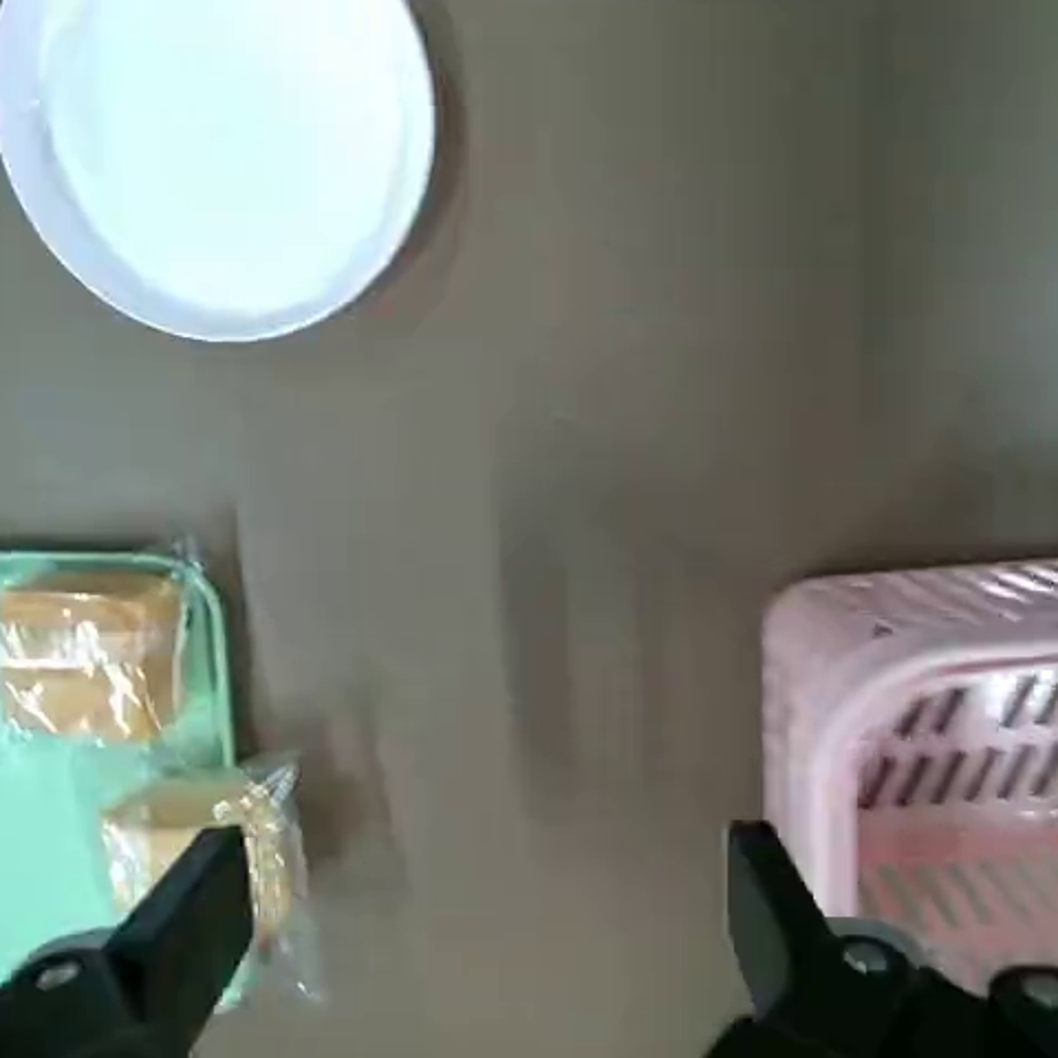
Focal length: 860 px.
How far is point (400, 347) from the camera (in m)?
0.398
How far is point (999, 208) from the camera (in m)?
0.382
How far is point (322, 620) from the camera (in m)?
0.431
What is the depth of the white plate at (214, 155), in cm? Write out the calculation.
Physical size ≈ 18.6 cm
Edges: (5, 171), (430, 171)
Apparent size = 430 − 5 = 425 px
Depth = focal length × physical size / apparent size = 860 × 18.6 / 425 = 37.6 cm
